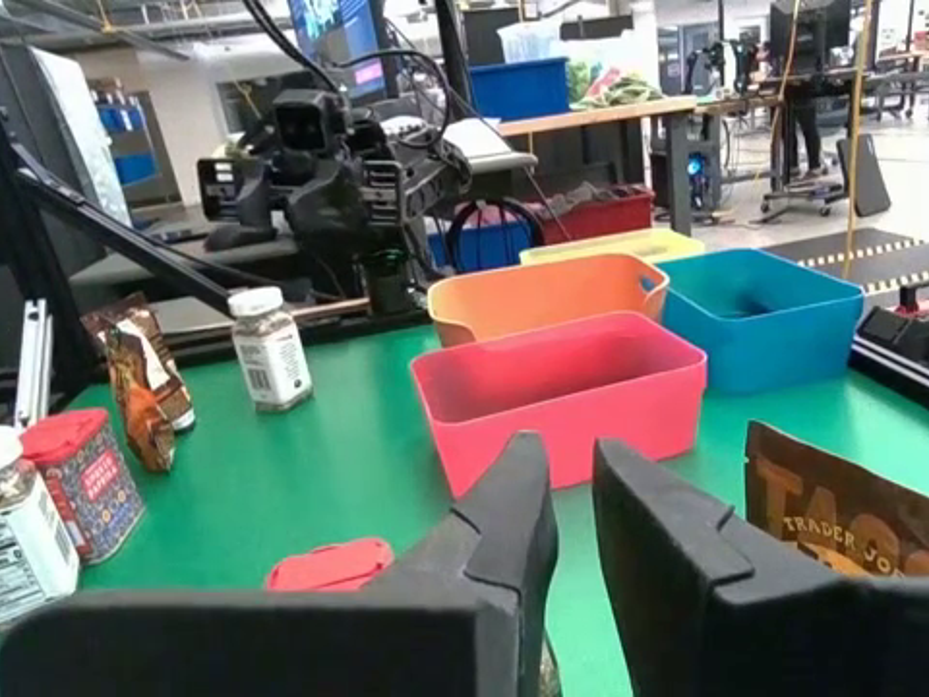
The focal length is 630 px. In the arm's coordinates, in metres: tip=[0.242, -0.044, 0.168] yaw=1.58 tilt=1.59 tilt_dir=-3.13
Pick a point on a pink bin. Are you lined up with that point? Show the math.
Pink bin: at (626, 397)
Spot straight below the gripper: below the picture
Gap right in the picture ≈ 0.045 m
Gap up in the picture ≈ 0.260 m
Picture right, in the arm's axes = (cos(yaw), sin(yaw)) = (cos(1.58), sin(1.58)) = (-0.009, 1.000)
Picture up, in the arm's axes = (-sin(yaw), cos(yaw)) = (-1.000, -0.009)
Move = gap right · picture right + gap up · picture up = 0.045 · (-0.009, 1.000) + 0.260 · (-1.000, -0.009) = (-0.260, 0.043) m
New position = tip + move = (0.242, -0.044) + (-0.260, 0.043) = (-0.018, -0.001) m
Length of the move = √((-0.260)² + 0.043²) = 0.264 m
Lined up (within 0.02 m)? 0.264 ≥ 0.02, so no
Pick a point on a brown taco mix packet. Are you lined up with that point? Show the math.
Brown taco mix packet: at (854, 521)
Spot straight below the gripper: below the picture
Gap right in the picture ≈ 0.086 m
Gap up in the picture ≈ 0.066 m
Picture right, in the arm's axes = (cos(yaw), sin(yaw)) = (cos(1.58), sin(1.58)) = (-0.009, 1.000)
Picture up, in the arm's axes = (-sin(yaw), cos(yaw)) = (-1.000, -0.009)
Move = gap right · picture right + gap up · picture up = 0.086 · (-0.009, 1.000) + 0.066 · (-1.000, -0.009) = (-0.067, 0.085) m
New position = tip + move = (0.242, -0.044) + (-0.067, 0.085) = (0.175, 0.041) m
Length of the move = √((-0.067)² + 0.085²) = 0.108 m
Lined up (within 0.02 m)? 0.108 ≥ 0.02, so no
